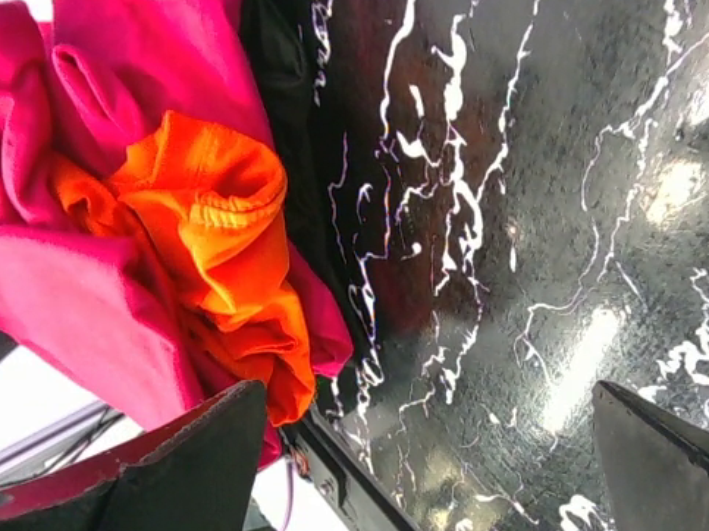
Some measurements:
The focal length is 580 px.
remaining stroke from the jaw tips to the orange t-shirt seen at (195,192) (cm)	11
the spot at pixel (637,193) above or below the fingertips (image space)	above
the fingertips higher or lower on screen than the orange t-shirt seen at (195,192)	lower
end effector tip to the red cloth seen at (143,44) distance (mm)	200
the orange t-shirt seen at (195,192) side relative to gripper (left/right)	left
